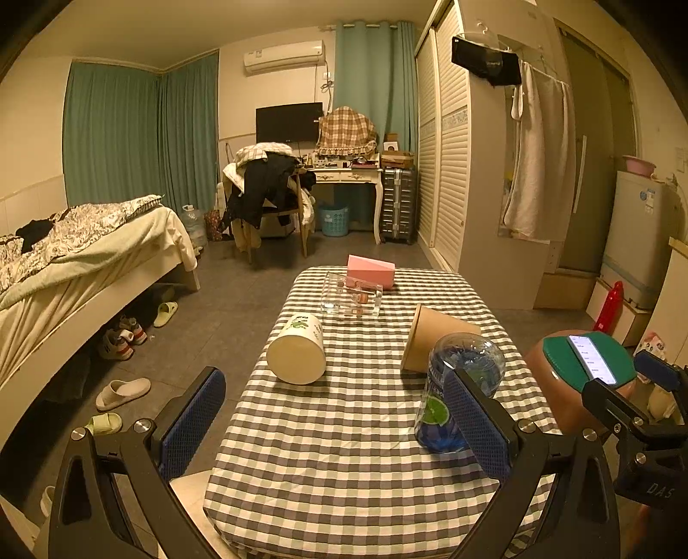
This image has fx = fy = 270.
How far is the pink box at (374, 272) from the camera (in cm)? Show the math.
Physical size ≈ 9.6 cm
Endpoints: (347, 267), (393, 276)
Apparent size = √((393 − 347)² + (276 − 267)²) = 47 px
Depth = focal length × physical size / apparent size = 270 × 9.6 / 47 = 55.1 cm
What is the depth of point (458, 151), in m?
1.345
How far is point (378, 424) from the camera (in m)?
0.261
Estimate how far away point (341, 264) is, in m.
2.031
